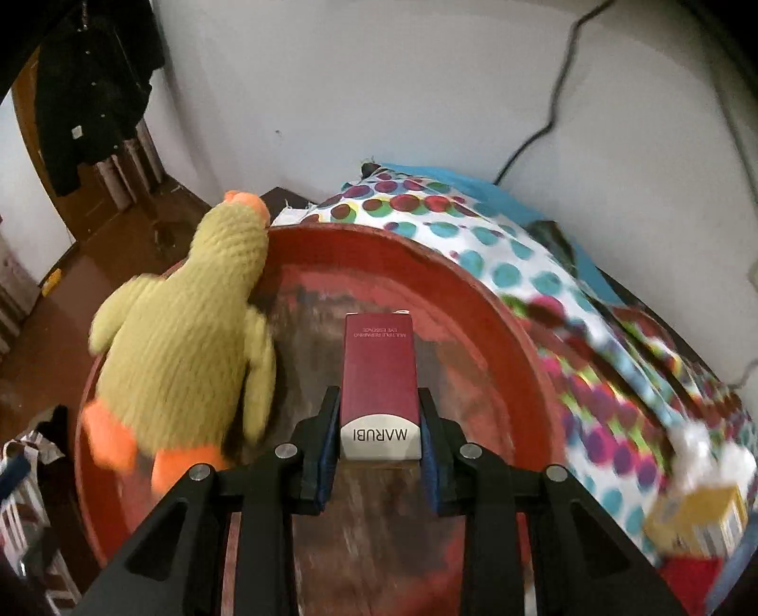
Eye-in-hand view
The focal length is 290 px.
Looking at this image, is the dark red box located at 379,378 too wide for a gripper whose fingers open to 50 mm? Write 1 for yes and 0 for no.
0
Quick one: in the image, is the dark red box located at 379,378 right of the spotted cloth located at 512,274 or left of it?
Left
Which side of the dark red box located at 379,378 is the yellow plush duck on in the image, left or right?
Left
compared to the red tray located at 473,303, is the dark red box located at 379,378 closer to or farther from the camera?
Closer
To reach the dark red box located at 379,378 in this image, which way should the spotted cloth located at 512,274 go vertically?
Down
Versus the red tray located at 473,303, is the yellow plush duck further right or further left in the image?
Left
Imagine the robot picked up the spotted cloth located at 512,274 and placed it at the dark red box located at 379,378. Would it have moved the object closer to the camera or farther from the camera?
Closer
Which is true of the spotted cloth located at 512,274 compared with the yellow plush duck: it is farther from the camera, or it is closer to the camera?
Farther
